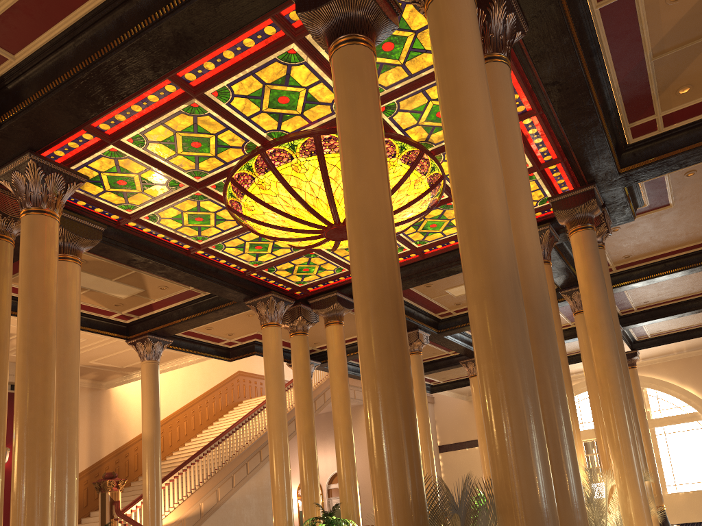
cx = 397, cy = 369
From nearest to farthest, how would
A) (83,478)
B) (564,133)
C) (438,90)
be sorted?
(438,90)
(564,133)
(83,478)

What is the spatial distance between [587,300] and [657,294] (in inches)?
301

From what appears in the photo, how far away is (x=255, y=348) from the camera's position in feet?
47.6

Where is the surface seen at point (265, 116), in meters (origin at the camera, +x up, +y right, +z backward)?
(2.73, -1.47, -6.44)

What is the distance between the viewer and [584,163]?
25.1 ft

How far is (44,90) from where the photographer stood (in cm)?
539

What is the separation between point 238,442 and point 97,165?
438 inches

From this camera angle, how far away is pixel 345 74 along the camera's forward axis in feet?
14.5

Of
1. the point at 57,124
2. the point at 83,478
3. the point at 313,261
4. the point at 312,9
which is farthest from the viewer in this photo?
the point at 83,478

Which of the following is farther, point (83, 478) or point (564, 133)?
point (83, 478)

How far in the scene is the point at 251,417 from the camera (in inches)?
649

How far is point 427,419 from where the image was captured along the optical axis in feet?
45.2

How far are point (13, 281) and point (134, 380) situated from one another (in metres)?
7.07

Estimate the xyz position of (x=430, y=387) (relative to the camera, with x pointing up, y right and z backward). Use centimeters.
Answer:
(-72, 126, -2270)

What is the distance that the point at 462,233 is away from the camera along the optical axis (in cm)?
380

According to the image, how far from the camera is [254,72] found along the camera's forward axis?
5.80 meters

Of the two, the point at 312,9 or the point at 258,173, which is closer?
the point at 312,9

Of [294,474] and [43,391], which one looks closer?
[43,391]

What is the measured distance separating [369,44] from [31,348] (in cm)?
427

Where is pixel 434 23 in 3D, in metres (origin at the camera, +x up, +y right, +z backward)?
(2.40, 0.22, -4.13)

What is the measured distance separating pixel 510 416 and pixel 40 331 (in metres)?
4.96

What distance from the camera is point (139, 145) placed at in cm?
666

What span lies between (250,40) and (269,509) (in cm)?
1319
